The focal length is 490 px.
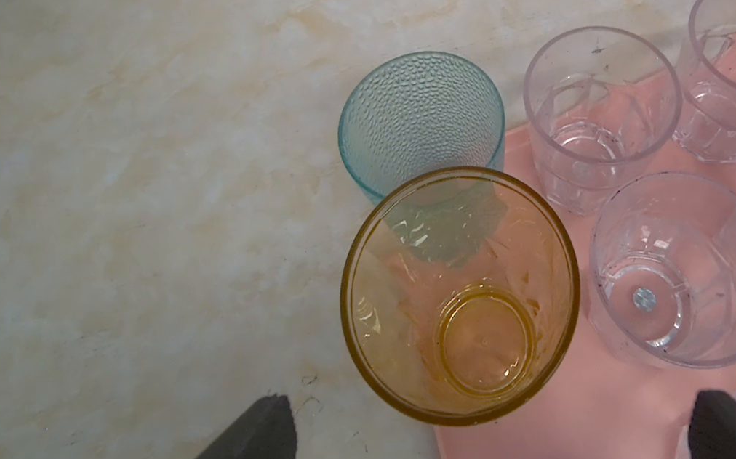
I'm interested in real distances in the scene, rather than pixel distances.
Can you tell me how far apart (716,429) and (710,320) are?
0.203 m

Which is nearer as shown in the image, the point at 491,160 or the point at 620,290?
the point at 491,160

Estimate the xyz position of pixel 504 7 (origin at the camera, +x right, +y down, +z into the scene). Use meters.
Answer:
(0.114, -0.175, 0.378)

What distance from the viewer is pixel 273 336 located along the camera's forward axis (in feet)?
1.114

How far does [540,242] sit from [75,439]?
0.301 meters

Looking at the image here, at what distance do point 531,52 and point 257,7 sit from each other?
24.8 centimetres

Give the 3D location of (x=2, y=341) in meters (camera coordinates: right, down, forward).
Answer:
(-0.222, 0.060, 0.392)

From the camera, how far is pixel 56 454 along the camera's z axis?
355 mm

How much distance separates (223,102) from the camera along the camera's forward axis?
0.417m

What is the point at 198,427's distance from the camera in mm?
335

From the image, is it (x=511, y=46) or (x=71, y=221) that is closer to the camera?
(x=511, y=46)

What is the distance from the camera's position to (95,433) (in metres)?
0.352

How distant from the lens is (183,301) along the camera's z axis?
0.366 metres

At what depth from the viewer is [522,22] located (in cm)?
36.8

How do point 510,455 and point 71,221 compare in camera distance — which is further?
point 71,221

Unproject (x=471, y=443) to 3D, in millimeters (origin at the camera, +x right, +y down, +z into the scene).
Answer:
(61, 109, 284)

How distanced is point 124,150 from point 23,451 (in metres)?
0.186

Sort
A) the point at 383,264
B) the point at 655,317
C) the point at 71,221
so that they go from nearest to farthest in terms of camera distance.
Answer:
the point at 383,264 → the point at 655,317 → the point at 71,221

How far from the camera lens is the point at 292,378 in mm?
327

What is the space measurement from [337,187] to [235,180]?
0.255 feet

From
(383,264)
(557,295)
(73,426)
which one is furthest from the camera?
(73,426)

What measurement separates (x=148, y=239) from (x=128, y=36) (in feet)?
0.631

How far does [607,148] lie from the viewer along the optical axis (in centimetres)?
30.8
